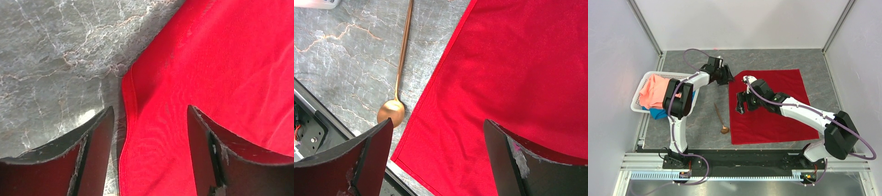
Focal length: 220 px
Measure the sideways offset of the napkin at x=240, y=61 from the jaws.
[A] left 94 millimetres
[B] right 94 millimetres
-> B
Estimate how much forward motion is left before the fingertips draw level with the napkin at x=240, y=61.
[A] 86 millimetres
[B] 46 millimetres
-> A
